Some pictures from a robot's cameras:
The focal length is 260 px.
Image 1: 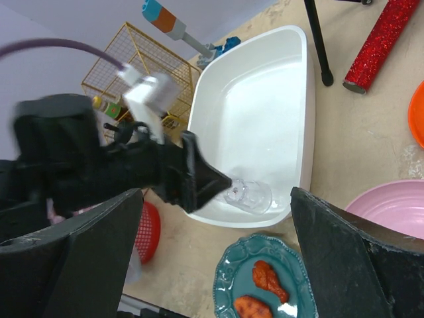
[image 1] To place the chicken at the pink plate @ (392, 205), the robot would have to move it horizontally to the right in the image.
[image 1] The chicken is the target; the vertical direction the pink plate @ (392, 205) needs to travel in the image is down.
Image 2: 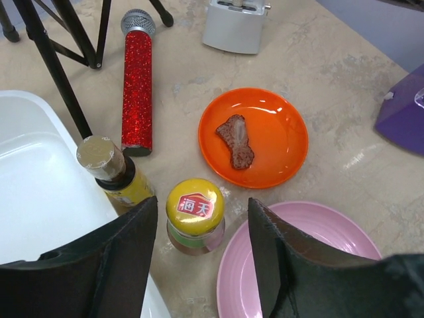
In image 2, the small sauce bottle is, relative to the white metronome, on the left.
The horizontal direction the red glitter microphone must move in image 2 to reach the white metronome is right.
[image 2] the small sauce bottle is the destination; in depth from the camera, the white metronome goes closer
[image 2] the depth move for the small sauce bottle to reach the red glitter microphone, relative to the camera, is farther
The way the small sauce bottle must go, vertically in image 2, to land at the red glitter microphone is up.
